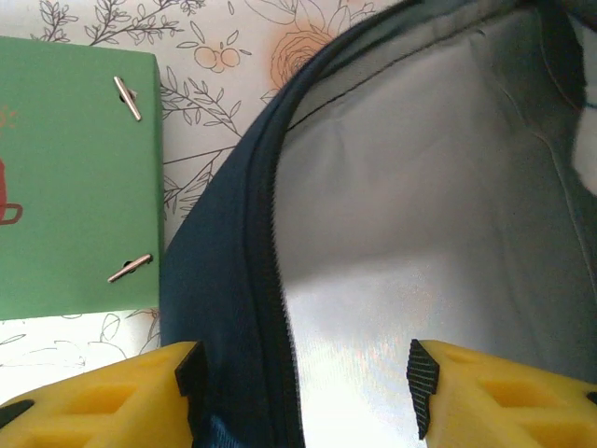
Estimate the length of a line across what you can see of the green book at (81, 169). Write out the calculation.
Actual span ≈ 9.0 cm
Edge pixels: (81, 46), (81, 313)
Span in the image = 313 - 46 = 267 px
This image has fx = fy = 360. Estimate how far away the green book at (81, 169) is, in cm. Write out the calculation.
Depth = focal length × actual span / span in the image = 360 × 9.0 / 267 = 12.1 cm
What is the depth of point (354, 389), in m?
0.18
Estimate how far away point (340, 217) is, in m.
0.18
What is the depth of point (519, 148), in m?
0.23
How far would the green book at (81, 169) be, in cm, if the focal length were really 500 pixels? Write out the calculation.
Depth = focal length × actual span / span in the image = 500 × 9.0 / 267 = 16.9 cm
